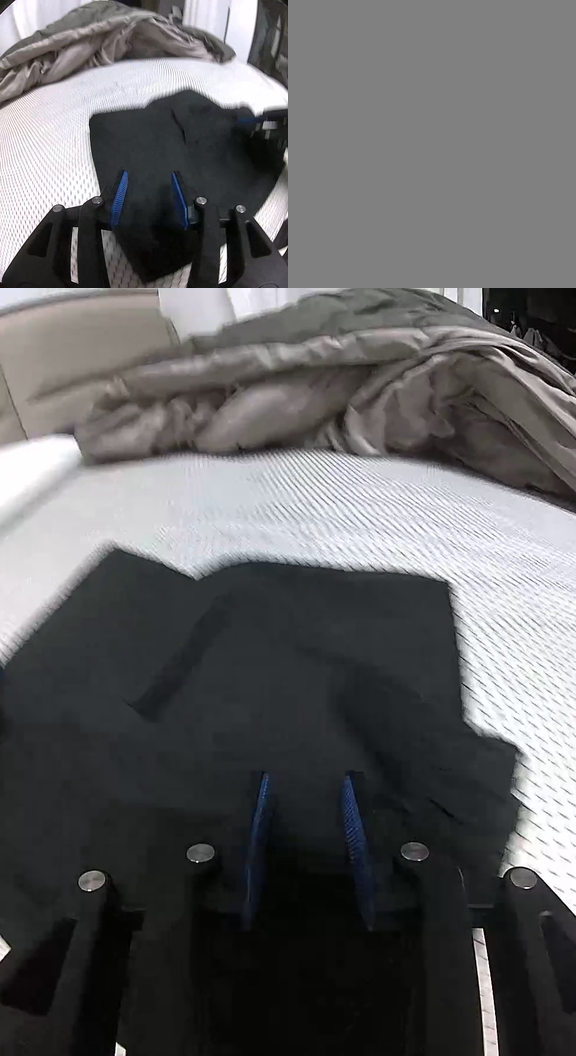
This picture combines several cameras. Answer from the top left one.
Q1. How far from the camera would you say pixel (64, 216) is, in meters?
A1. about 0.065 m

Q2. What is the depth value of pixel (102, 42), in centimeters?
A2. about 45.2 cm

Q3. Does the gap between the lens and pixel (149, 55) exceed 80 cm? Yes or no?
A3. no

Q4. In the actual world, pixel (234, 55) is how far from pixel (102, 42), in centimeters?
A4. about 74.1 cm

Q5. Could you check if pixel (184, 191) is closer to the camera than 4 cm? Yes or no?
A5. no

